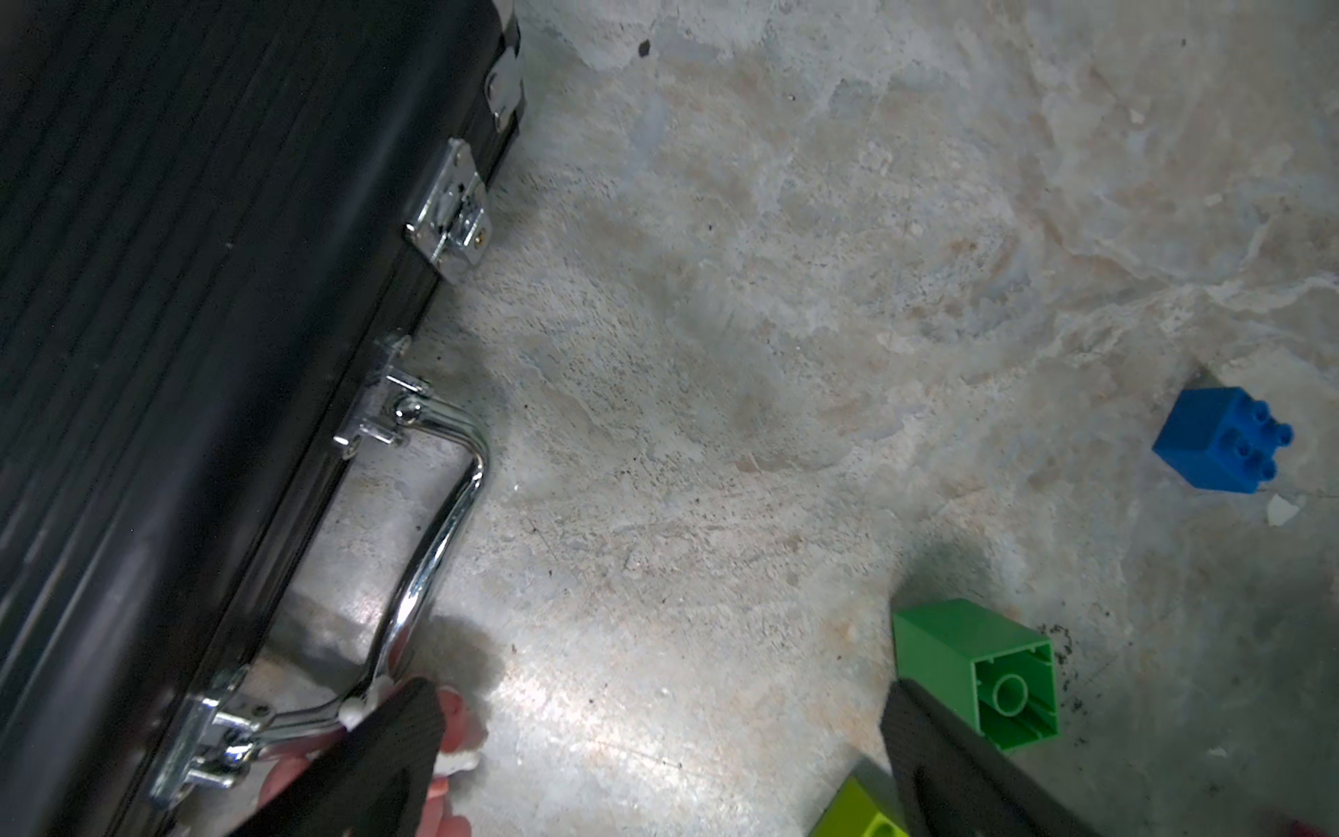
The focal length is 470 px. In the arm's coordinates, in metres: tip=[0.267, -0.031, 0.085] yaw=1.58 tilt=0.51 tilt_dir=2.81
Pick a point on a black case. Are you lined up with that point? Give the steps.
Black case: pixel (225, 141)
Going straight down, the gripper lands at: (622, 575)
Offset right in the image ~ -0.086 m
Offset up in the image ~ 0.105 m
Image right, in the arm's axes = (cos(yaw), sin(yaw)) = (cos(1.58), sin(1.58)) = (-0.009, 1.000)
Image up, in the arm's axes = (-sin(yaw), cos(yaw)) = (-1.000, -0.009)
Move = offset right * image right + offset up * image up = -0.086 * (-0.009, 1.000) + 0.105 * (-1.000, -0.009) = (-0.104, -0.087) m
Target = tip + move = (0.267, -0.031) + (-0.104, -0.087) = (0.163, -0.118) m
Distance to move = sqrt((-0.104)**2 + (-0.087)**2) = 0.136 m
Lined up (within 0.02 m)? 0.136 >= 0.02, so no
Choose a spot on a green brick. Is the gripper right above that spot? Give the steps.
Green brick: pixel (978, 660)
Going straight down, the gripper lands at: (622, 575)
Offset right in the image ~ 0.112 m
Offset up in the image ~ -0.021 m
Image right, in the arm's axes = (cos(yaw), sin(yaw)) = (cos(1.58), sin(1.58)) = (-0.009, 1.000)
Image up, in the arm's axes = (-sin(yaw), cos(yaw)) = (-1.000, -0.009)
Move = offset right * image right + offset up * image up = 0.112 * (-0.009, 1.000) + (-0.021) * (-1.000, -0.009) = (0.020, 0.112) m
Target = tip + move = (0.267, -0.031) + (0.020, 0.112) = (0.287, 0.081) m
Distance to move = sqrt(0.020**2 + 0.112**2) = 0.114 m
Lined up (within 0.02 m)? 0.114 >= 0.02, so no
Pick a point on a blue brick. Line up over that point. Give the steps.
Blue brick: pixel (1192, 446)
Going straight down, the gripper lands at: (622, 575)
Offset right in the image ~ 0.245 m
Offset up in the image ~ 0.042 m
Image right, in the arm's axes = (cos(yaw), sin(yaw)) = (cos(1.58), sin(1.58)) = (-0.009, 1.000)
Image up, in the arm's axes = (-sin(yaw), cos(yaw)) = (-1.000, -0.009)
Move = offset right * image right + offset up * image up = 0.245 * (-0.009, 1.000) + 0.042 * (-1.000, -0.009) = (-0.044, 0.245) m
Target = tip + move = (0.267, -0.031) + (-0.044, 0.245) = (0.223, 0.214) m
Distance to move = sqrt((-0.044)**2 + 0.245**2) = 0.249 m
Lined up already (within 0.02 m)? 0.249 >= 0.02, so no
